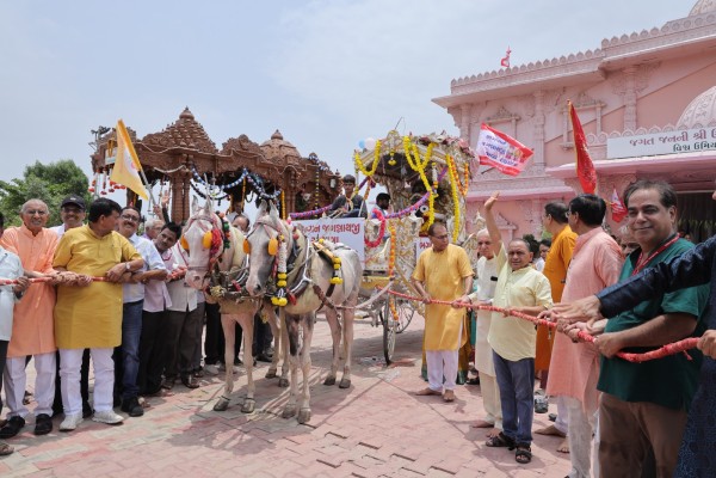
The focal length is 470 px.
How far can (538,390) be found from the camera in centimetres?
569

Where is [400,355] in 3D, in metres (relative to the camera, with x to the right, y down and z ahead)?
(0.71, 1.94, 7.87)

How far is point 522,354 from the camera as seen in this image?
383cm

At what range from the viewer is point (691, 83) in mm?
18453

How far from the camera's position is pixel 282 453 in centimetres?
401

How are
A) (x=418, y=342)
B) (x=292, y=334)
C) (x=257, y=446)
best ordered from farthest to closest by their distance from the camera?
(x=418, y=342)
(x=292, y=334)
(x=257, y=446)

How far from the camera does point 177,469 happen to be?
3.67 metres

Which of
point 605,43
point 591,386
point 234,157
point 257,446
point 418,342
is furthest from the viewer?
point 605,43

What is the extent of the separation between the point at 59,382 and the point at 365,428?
3125mm

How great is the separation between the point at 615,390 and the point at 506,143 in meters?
6.40

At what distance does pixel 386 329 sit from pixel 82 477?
4301 mm

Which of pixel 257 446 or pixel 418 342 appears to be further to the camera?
pixel 418 342

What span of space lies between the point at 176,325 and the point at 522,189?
18.0 metres

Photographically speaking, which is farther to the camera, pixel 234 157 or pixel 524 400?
pixel 234 157

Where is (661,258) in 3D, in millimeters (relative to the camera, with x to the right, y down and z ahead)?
(1440, 93, 2236)

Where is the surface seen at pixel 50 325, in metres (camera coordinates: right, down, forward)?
(-2.89, 0.81, 4.43)

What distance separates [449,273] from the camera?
542cm

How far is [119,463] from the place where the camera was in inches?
147

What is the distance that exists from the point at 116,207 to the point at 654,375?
14.9ft

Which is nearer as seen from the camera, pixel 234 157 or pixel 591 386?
pixel 591 386

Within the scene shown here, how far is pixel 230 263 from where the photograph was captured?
5.04 meters

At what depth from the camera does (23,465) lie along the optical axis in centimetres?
366

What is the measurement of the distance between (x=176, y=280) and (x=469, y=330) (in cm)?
406
